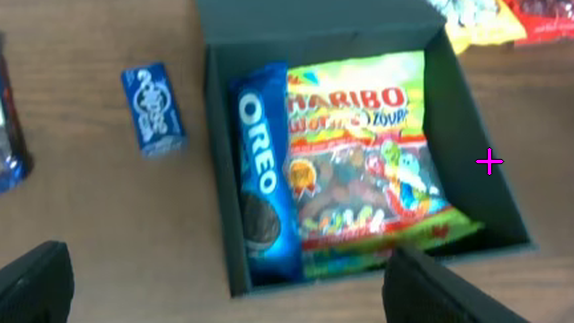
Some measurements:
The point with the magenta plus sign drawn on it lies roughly 29.5 cm from the fingertips.
